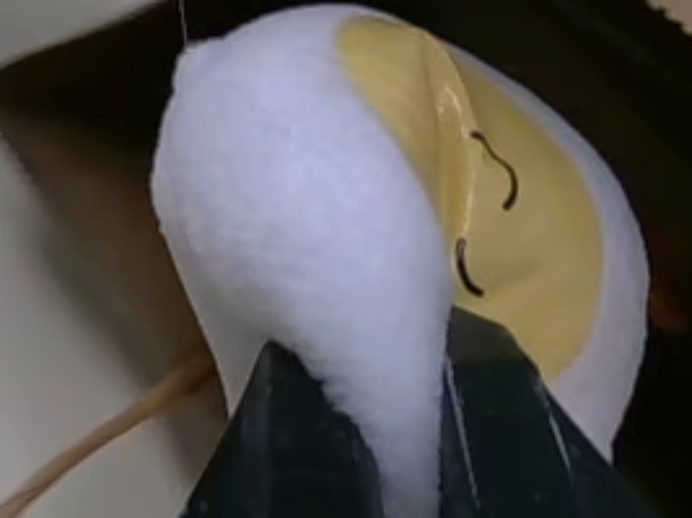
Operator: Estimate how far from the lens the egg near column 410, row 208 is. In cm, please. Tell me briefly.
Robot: 8.4 cm.
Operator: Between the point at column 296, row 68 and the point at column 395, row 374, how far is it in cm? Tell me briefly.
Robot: approx 3.3 cm
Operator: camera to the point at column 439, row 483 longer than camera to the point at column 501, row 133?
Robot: No
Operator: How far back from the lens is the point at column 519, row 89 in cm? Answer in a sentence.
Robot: It's roughly 13.9 cm from the lens.
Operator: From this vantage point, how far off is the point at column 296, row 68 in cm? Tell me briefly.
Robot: 9.3 cm or so.
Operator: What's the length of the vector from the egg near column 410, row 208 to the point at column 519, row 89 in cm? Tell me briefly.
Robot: Roughly 6.1 cm in a straight line.
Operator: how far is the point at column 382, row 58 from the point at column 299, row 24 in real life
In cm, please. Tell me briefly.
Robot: Just about 1.0 cm.
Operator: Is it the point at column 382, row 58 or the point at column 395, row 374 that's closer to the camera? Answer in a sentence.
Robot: That would be the point at column 395, row 374.
